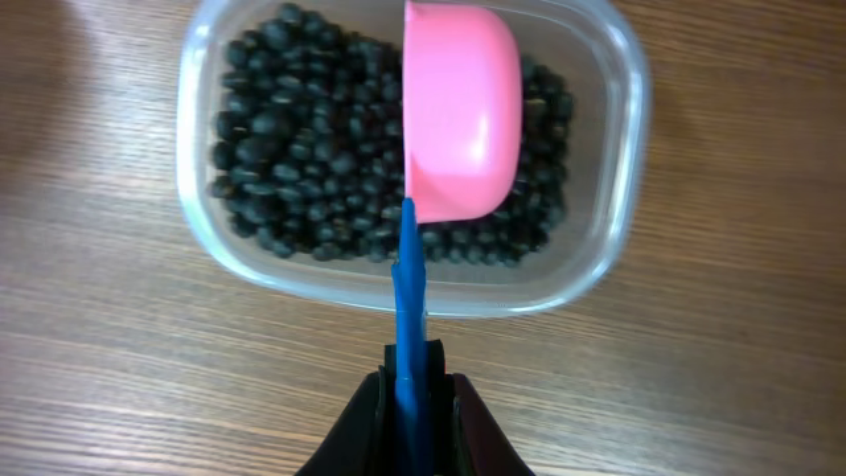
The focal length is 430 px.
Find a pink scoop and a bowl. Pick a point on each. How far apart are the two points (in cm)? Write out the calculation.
Pink scoop: at (463, 103), depth ≈ 12.3 cm
Bowl: at (574, 33), depth ≈ 15.6 cm
Difference in the image plane ≈ 5.7 cm
Depth difference = 15.6 - 12.3 = 3.3 cm
Distance = √(difference in the image plane² + depth difference²) = √(5.7² + 3.3²) = 6.6 cm
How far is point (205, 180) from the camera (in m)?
0.152
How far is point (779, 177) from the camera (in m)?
0.217
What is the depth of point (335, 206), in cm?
17.3
